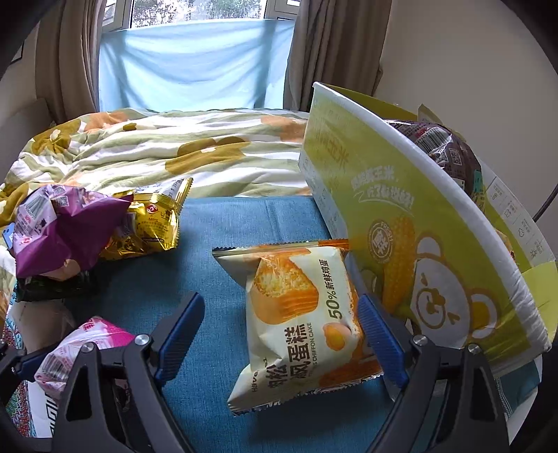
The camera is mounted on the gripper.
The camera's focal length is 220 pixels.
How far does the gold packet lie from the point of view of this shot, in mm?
139
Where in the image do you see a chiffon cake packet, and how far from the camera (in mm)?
(299, 320), 97 mm
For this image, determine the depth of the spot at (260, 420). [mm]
102
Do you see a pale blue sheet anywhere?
Yes
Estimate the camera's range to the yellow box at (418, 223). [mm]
88
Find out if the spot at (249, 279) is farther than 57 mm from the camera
Yes
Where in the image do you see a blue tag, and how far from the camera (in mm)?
Not visible
